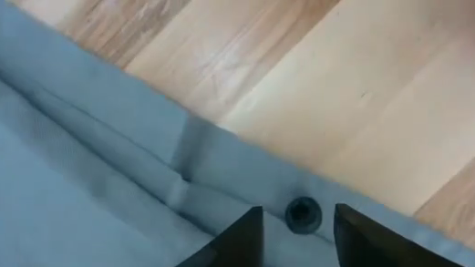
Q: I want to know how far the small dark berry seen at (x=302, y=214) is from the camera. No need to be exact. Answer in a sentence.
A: The small dark berry seen at (x=302, y=214) sits 0.13m from the camera.
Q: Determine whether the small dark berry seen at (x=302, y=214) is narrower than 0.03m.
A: Yes
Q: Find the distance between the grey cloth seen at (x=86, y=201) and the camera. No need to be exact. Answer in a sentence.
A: The distance from the camera to the grey cloth seen at (x=86, y=201) is 0.12m.
